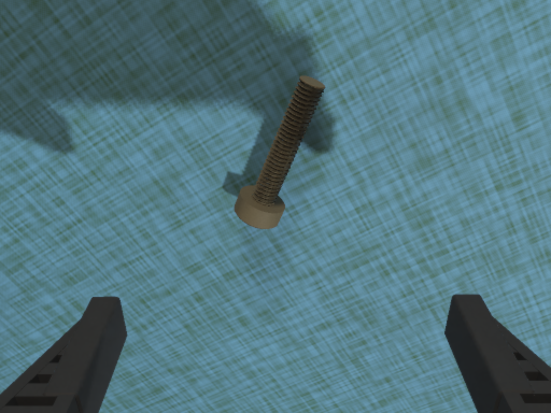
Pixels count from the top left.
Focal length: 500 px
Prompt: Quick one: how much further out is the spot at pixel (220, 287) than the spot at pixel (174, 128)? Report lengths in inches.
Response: About 1.5 inches.

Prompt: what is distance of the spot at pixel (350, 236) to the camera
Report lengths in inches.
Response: About 8.4 inches.

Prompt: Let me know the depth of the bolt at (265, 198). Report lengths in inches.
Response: About 7.5 inches from the camera.

